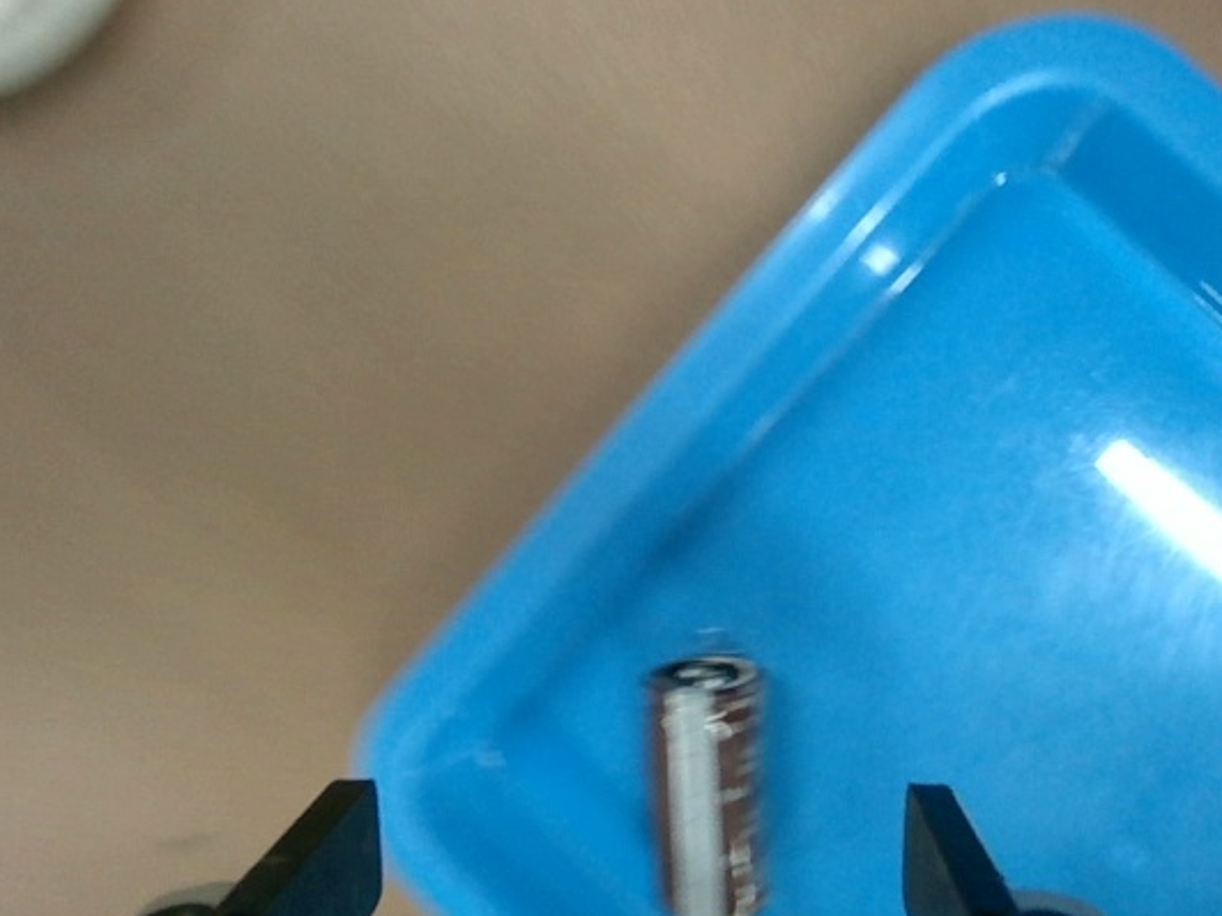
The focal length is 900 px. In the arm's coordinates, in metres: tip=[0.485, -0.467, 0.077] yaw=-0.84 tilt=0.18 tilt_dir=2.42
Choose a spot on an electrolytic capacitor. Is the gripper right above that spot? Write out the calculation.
Electrolytic capacitor: at (709, 790)
Going straight down, the gripper lands at: (693, 731)
Error right in the picture ≈ 0.004 m
Error up in the picture ≈ -0.015 m
Picture right, in the arm's axes = (cos(yaw), sin(yaw)) = (cos(-0.84), sin(-0.84)) = (0.667, -0.745)
Picture up, in the arm's axes = (-sin(yaw), cos(yaw)) = (0.745, 0.667)
Move = error right × picture right + error up × picture up = 0.004 × (0.667, -0.745) + (-0.015) × (0.745, 0.667) = (-0.009, -0.013) m
Target = tip + move = (0.485, -0.467) + (-0.009, -0.013) = (0.476, -0.480) m
Distance to move = √((-0.009)² + (-0.013)²) = 0.016 m
Lined up (within 0.02 m)? 0.016 < 0.02, so yes
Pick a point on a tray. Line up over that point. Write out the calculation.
Tray: at (1059, 509)
Going straight down, the gripper lands at: (693, 731)
Error right in the picture ≈ 0.088 m
Error up in the picture ≈ 0.050 m
Picture right, in the arm's axes = (cos(yaw), sin(yaw)) = (cos(-0.84), sin(-0.84)) = (0.667, -0.745)
Picture up, in the arm's axes = (-sin(yaw), cos(yaw)) = (0.745, 0.667)
Move = error right × picture right + error up × picture up = 0.088 × (0.667, -0.745) + 0.050 × (0.745, 0.667) = (0.096, -0.032) m
Target = tip + move = (0.485, -0.467) + (0.096, -0.032) = (0.581, -0.499) m
Distance to move = √(0.096² + (-0.032)²) = 0.101 m
Lined up before the move (within 0.02 m)? 0.101 ≥ 0.02, so no
